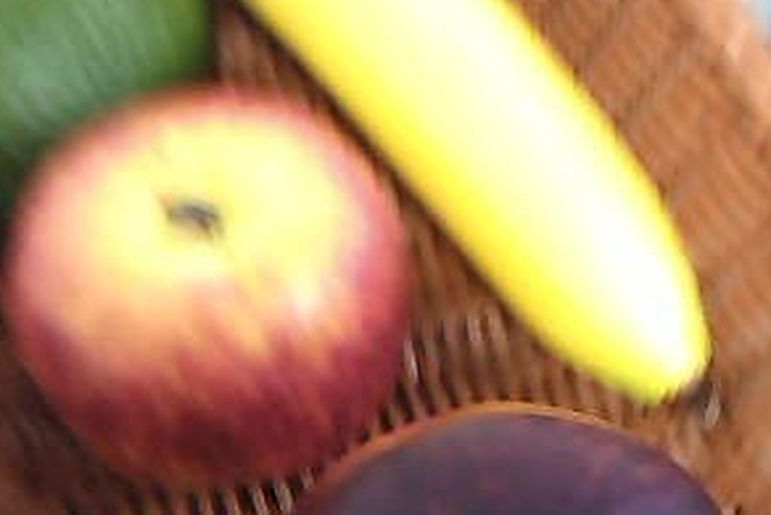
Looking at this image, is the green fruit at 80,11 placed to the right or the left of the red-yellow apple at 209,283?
left
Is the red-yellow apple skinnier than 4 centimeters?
Nope
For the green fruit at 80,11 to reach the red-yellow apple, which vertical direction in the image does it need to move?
down
